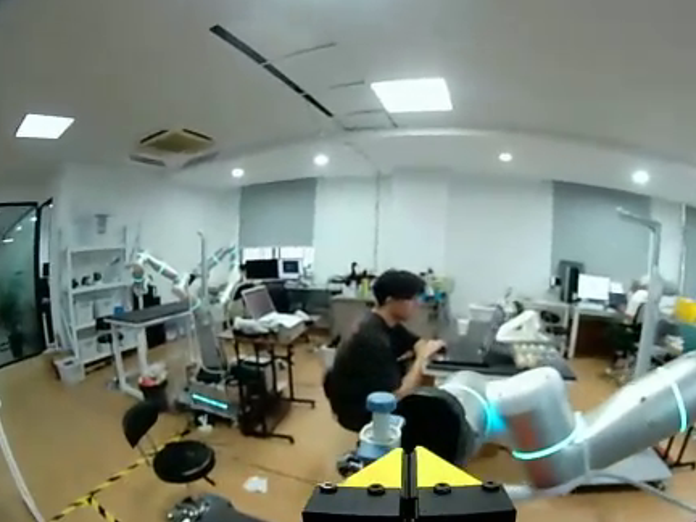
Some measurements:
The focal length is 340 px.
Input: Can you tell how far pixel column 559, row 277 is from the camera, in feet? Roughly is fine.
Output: About 14 feet
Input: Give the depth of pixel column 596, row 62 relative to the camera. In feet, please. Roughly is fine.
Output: About 5 feet
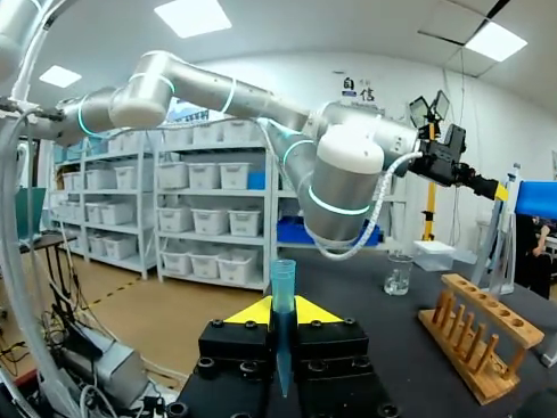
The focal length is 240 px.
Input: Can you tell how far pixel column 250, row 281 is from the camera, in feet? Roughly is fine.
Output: About 7 feet
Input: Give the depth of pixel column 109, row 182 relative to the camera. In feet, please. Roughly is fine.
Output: About 8 feet
